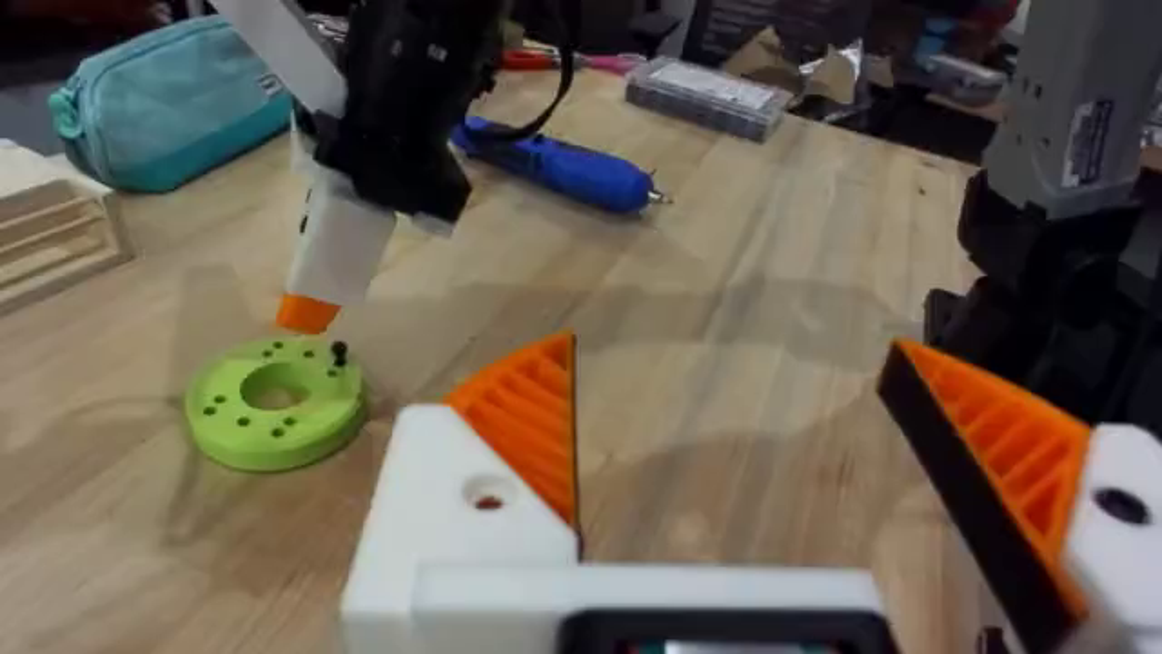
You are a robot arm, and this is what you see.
check: width of the green disc < 5 inches? (Y/N)
Y
Q: distance between the green disc @ (273, 398) and the blue screwdriver @ (578, 171) in inches?
around 13.1 inches
What's the distance from my viewpoint to the green disc in inches?
around 14.5 inches
